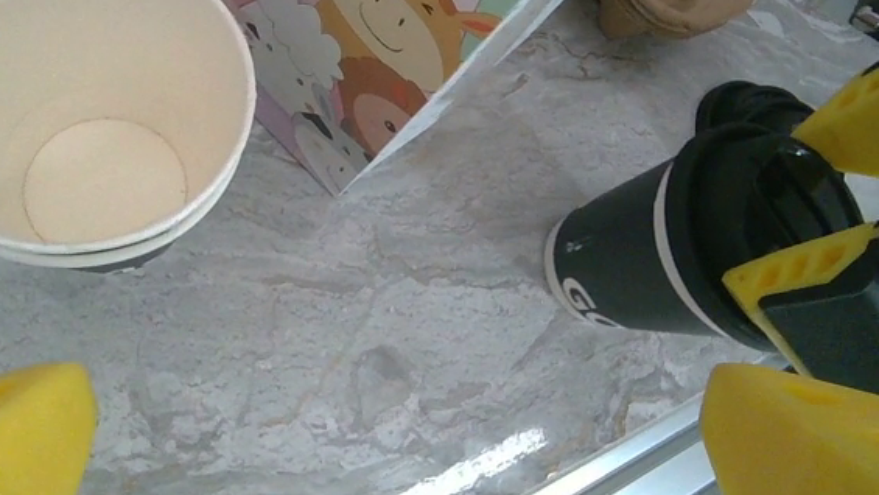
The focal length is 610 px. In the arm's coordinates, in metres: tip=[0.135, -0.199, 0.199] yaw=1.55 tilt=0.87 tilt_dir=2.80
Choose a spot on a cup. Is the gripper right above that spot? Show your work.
Cup: pixel (72, 89)
Going straight down, the gripper lands at: (242, 399)
Gap right in the picture: about -0.078 m
Gap up in the picture: about 0.105 m
Picture right, in the arm's axes = (cos(yaw), sin(yaw)) = (cos(1.55), sin(1.55)) = (0.021, 1.000)
Picture up, in the arm's axes = (-sin(yaw), cos(yaw)) = (-1.000, 0.021)
Move = gap right * picture right + gap up * picture up = -0.078 * (0.021, 1.000) + 0.105 * (-1.000, 0.021) = (-0.107, -0.076) m
Goal = tip + move = (0.135, -0.199) + (-0.107, -0.076) = (0.028, -0.275) m
Length of the move = sqrt((-0.107)^2 + (-0.076)^2) = 0.131 m
Lined up (within 0.02 m)? 0.131 >= 0.02, so no
